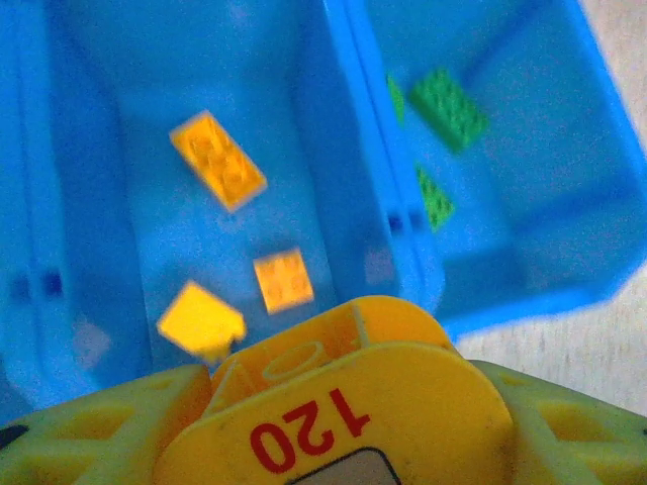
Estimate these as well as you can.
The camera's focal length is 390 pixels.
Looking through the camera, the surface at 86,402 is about 7.1 cm away.
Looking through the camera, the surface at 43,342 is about 14.1 cm away.
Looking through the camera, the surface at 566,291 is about 25.2 cm away.
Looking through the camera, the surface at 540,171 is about 28.0 cm away.
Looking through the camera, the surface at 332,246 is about 26.4 cm away.
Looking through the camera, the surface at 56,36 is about 18.2 cm away.
